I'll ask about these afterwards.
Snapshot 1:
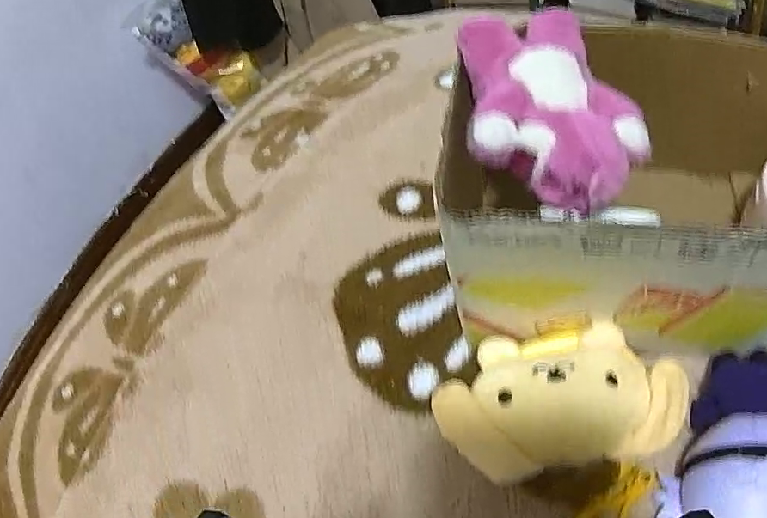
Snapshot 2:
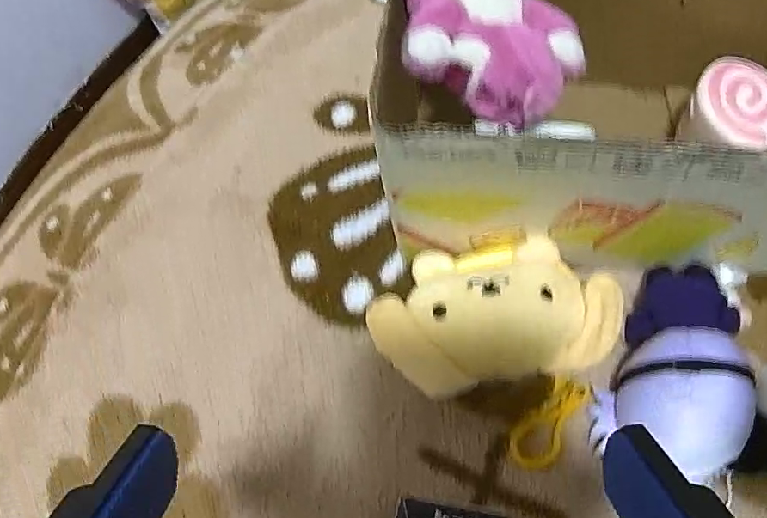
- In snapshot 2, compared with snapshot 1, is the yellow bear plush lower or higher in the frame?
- higher
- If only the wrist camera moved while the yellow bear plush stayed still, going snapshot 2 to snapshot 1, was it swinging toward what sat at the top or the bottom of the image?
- the top
